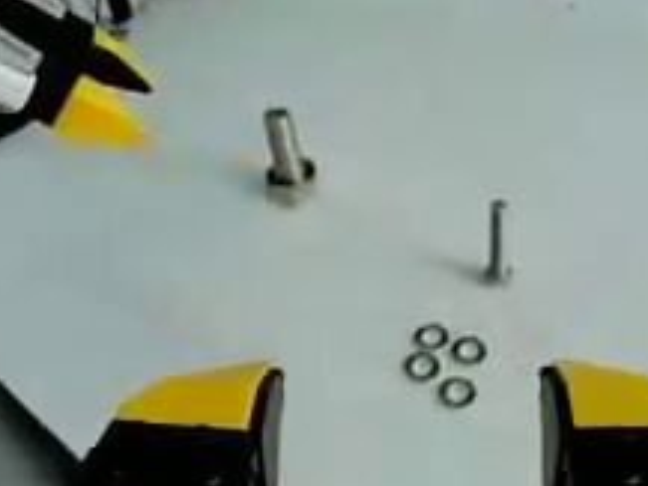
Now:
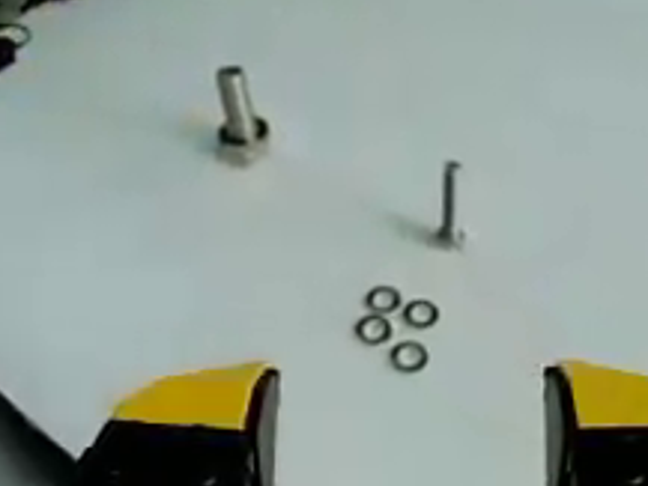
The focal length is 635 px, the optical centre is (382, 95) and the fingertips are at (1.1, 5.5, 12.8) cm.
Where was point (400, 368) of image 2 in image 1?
[448, 404]
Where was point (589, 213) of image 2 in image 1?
[632, 244]
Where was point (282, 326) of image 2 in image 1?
[327, 362]
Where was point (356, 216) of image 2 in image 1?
[404, 255]
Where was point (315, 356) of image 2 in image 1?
[361, 392]
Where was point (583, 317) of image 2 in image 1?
[626, 348]
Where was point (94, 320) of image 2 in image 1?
[142, 361]
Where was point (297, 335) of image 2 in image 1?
[343, 371]
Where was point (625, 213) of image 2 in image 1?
out of view
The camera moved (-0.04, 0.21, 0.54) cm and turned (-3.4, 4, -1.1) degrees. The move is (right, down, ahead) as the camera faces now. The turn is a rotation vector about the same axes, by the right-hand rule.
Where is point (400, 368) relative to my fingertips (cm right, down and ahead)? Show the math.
Same point in image 1: (448, 404)
Lens distortion: too large to triangulate
Depth by eye ≈ 28.2 cm
Right of the camera ≈ 0.8 cm
Down from the camera ≈ 13.0 cm
Offset = (right, down, depth) − fingertips = (0.8, 13.0, 28.2) − (1.1, 5.5, 12.8) = (-0.3, 7.5, 15.4) cm
Between the fingers? no
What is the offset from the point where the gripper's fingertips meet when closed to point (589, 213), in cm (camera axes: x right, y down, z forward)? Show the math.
Same point in image 1: (632, 244)
Lens distortion: too large to triangulate
Depth by eye ≈ 35.8 cm
Right of the camera ≈ 12.3 cm
Down from the camera ≈ 7.0 cm
Offset = (right, down, depth) − fingertips = (12.3, 7.0, 35.8) − (1.1, 5.5, 12.8) = (11.2, 1.5, 23.0) cm
Between the fingers? no
